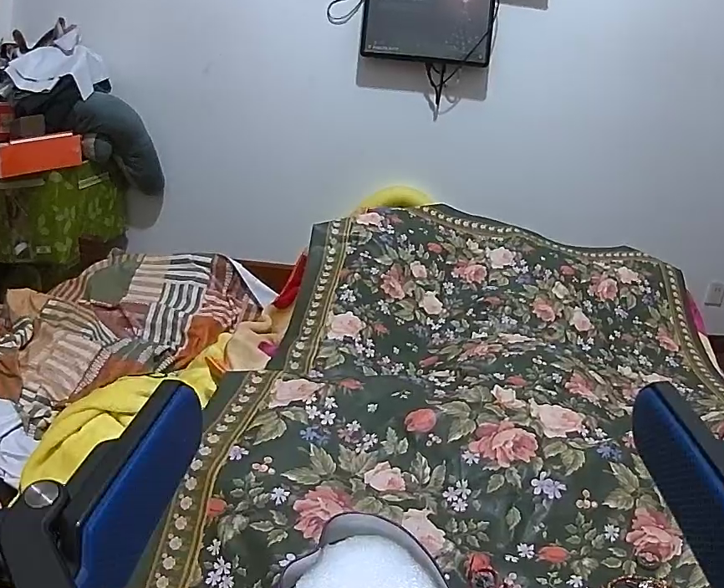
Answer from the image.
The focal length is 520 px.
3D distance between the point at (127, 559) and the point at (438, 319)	75 centimeters
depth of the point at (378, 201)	167 centimeters
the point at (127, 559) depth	8 centimeters
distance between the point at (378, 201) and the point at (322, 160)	23 centimeters
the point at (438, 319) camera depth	81 centimeters
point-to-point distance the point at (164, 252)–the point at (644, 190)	178 centimeters
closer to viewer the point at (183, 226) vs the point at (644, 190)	the point at (644, 190)
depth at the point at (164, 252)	187 centimeters
